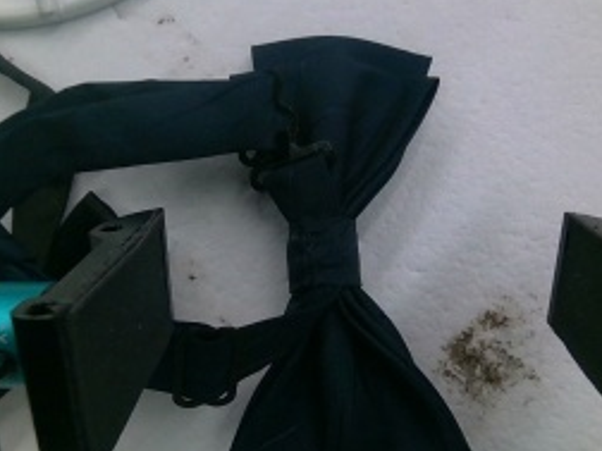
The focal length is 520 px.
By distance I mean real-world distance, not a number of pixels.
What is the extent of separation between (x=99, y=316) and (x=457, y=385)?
0.090m

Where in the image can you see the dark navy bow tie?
(338, 287)

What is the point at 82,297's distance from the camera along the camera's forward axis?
66 mm

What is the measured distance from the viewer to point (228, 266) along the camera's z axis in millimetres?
136

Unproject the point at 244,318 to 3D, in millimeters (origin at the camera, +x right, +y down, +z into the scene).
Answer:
(-14, 24, 133)

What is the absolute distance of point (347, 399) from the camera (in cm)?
11.2

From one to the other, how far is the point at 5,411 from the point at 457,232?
0.117 metres

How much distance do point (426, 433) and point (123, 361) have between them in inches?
2.64

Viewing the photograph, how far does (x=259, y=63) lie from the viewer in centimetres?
14.0

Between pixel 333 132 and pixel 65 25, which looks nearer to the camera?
pixel 333 132

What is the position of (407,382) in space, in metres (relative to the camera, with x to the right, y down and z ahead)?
(0.023, 0.034, 0.111)

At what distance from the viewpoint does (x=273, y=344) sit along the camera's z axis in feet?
0.328

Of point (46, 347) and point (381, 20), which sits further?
point (381, 20)

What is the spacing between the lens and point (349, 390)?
113 mm

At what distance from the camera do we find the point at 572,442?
12.2 centimetres

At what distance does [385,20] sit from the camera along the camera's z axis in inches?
5.76

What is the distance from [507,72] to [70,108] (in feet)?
0.365

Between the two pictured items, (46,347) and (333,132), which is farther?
(333,132)
